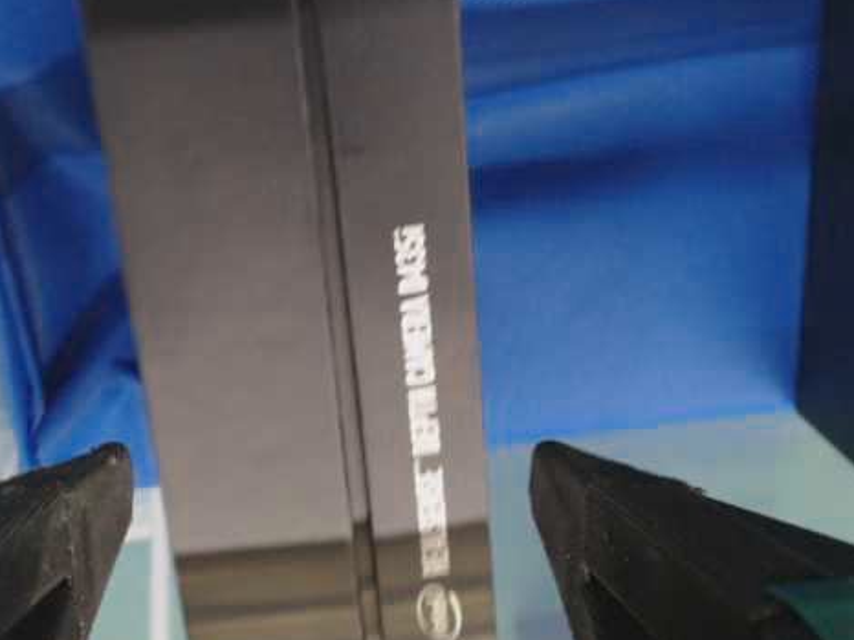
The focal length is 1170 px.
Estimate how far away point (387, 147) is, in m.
0.173
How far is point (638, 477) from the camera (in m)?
0.139
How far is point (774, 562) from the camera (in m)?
0.108
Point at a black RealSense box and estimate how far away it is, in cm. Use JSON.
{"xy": [284, 125], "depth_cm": 17.0}
